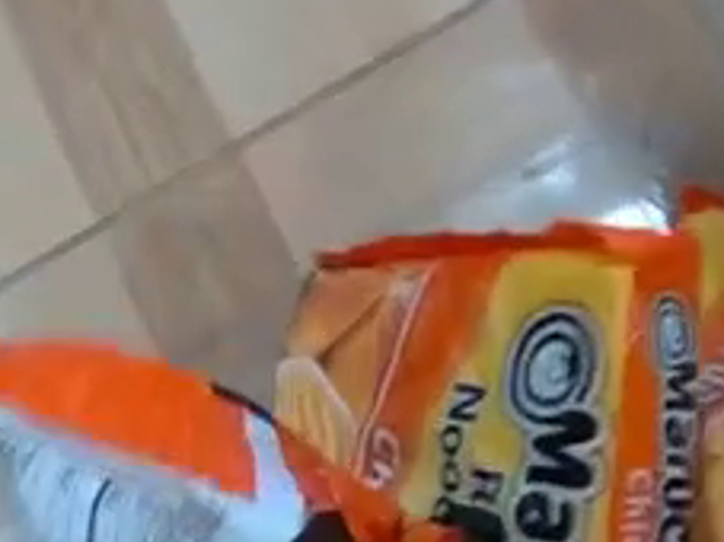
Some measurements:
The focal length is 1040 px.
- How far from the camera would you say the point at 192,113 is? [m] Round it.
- 0.29 m.
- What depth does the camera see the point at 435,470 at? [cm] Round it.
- 19 cm.
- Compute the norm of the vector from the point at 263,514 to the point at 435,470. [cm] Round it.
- 9 cm.
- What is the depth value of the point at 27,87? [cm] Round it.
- 30 cm.
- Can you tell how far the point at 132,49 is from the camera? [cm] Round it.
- 30 cm.
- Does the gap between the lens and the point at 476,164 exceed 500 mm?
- Nope.
